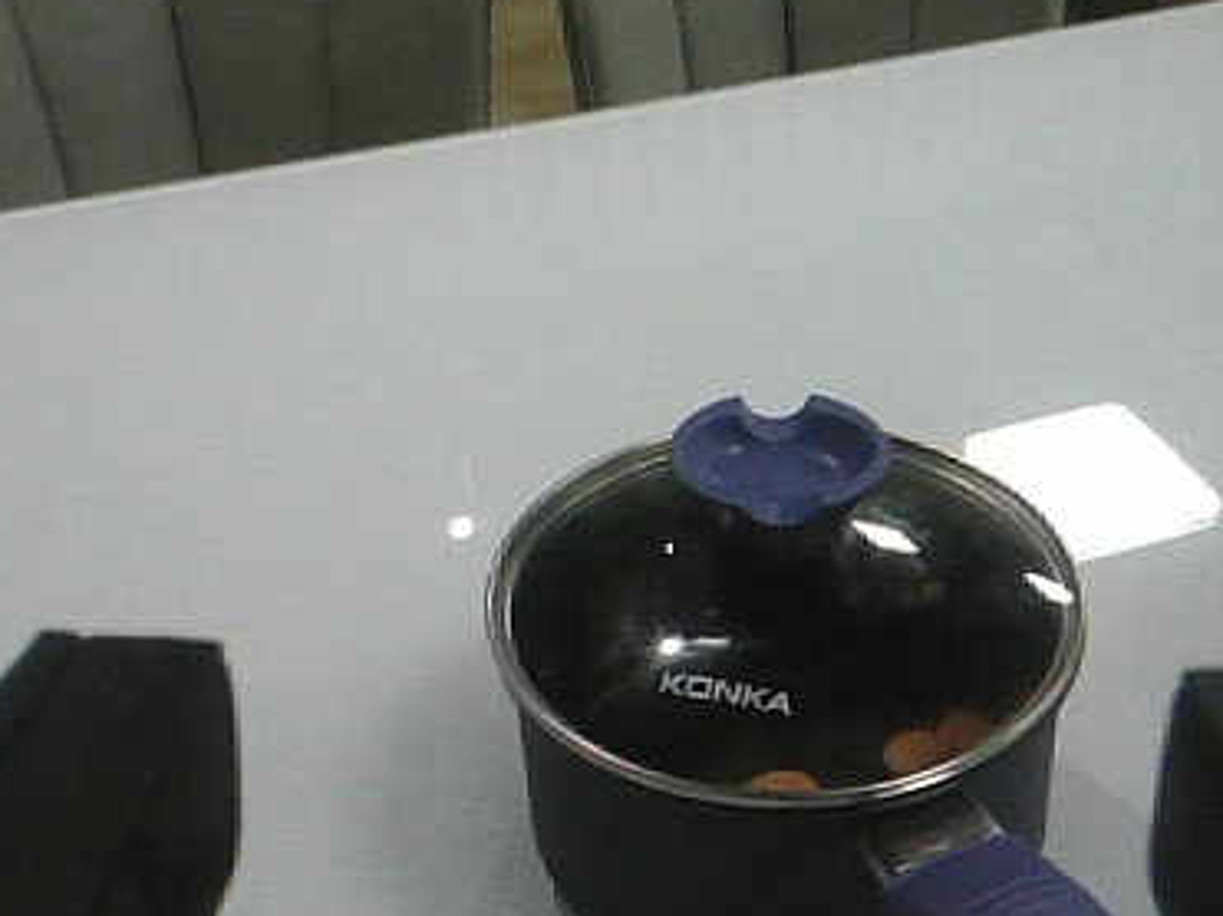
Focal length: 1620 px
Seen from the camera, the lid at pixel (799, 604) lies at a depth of 17.1 inches.
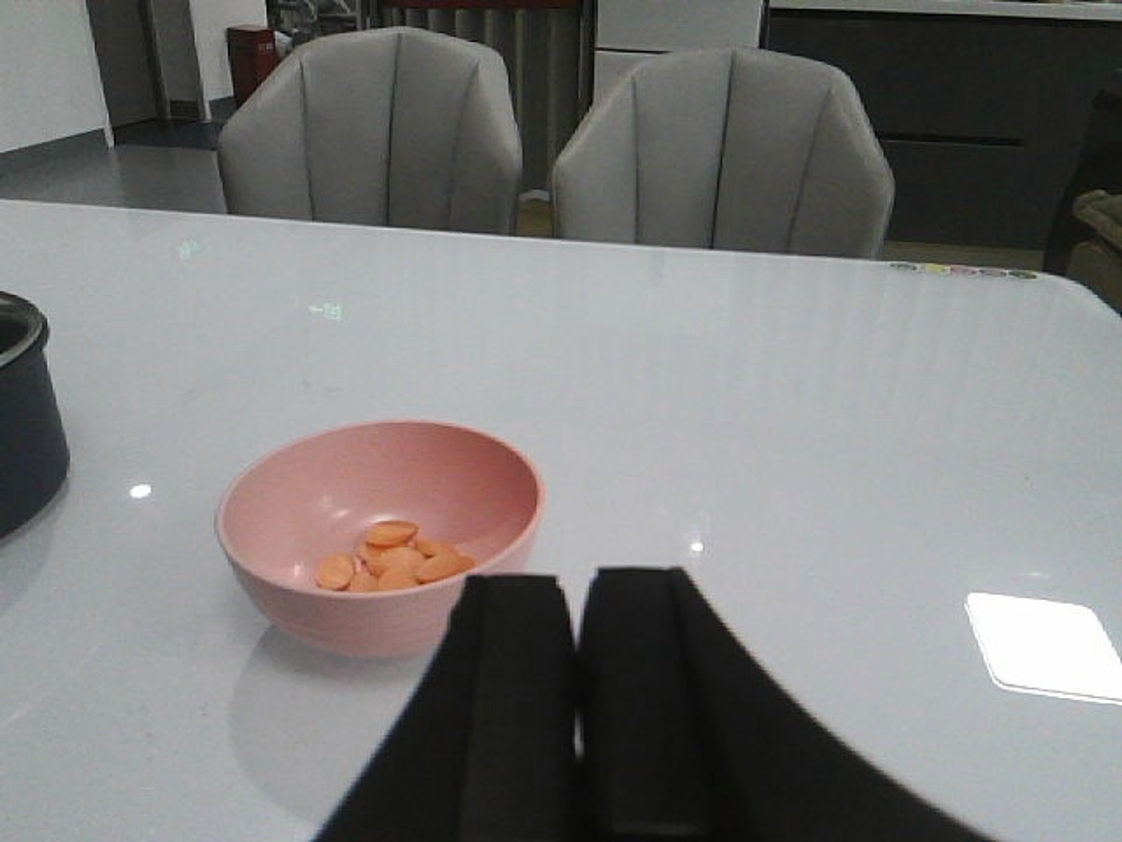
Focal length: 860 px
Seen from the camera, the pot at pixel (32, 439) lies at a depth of 16.7 inches.
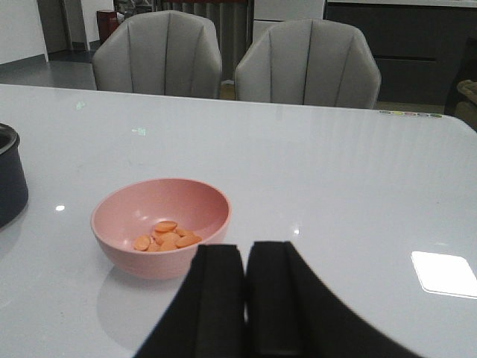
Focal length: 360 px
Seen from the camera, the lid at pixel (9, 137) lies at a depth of 17.2 inches.
